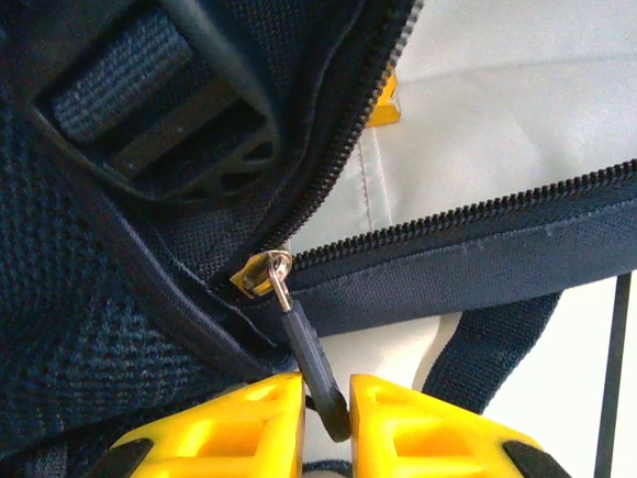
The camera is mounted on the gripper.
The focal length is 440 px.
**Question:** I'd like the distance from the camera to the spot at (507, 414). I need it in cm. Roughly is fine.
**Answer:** 13

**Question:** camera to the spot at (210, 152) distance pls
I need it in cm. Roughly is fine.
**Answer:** 7

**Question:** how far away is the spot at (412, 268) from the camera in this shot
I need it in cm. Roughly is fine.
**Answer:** 10

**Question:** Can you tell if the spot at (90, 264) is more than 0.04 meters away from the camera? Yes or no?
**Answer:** Yes

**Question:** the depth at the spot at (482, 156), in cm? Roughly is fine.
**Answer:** 16

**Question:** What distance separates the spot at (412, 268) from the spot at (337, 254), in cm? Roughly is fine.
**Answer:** 2

